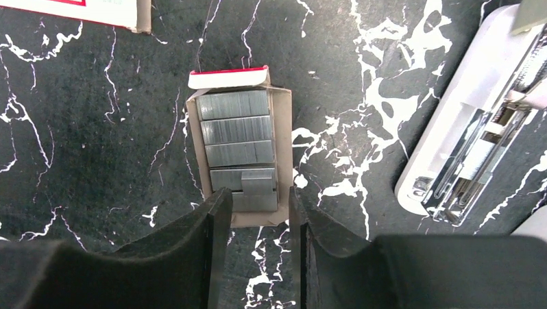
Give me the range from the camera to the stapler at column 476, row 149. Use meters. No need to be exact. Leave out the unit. 0.13
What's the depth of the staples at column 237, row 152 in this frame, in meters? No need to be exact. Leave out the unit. 0.15
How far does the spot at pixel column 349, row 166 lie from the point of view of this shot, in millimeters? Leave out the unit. 163
